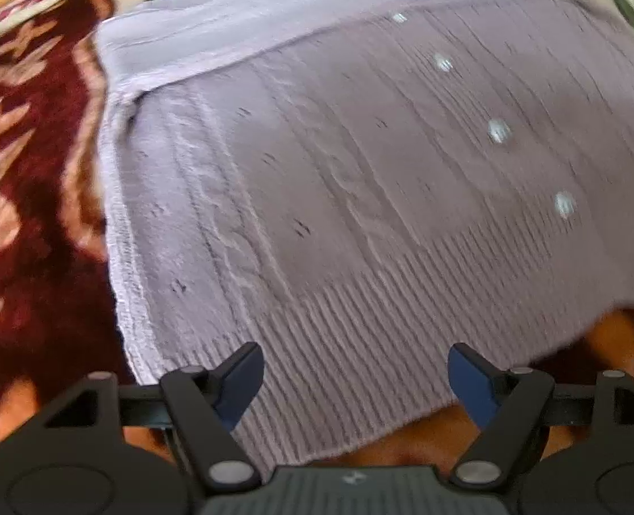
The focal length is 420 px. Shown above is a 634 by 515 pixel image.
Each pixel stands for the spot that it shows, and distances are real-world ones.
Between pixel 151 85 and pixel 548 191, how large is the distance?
26.9 centimetres

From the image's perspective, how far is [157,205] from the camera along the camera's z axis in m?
0.221

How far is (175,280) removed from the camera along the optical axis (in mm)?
198

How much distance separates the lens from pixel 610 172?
21.4 cm

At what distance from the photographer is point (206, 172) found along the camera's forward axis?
22.9 centimetres

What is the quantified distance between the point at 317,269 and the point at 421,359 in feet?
0.204

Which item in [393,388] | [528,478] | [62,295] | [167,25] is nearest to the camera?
[528,478]

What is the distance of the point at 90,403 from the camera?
0.083 meters

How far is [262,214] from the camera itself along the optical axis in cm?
21.2

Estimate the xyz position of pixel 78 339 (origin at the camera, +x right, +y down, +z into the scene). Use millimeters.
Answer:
(-125, 43, 193)

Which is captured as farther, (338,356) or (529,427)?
(338,356)

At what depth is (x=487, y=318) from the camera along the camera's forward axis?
0.178 m

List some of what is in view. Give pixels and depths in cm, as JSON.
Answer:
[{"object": "lilac knitted cardigan", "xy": [350, 172], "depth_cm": 22.0}]

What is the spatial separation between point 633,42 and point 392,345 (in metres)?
0.363

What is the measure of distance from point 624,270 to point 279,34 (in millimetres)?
276

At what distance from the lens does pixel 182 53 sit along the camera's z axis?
282 millimetres

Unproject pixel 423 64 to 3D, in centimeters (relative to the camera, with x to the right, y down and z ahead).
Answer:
(7.0, -13.1, 25.7)
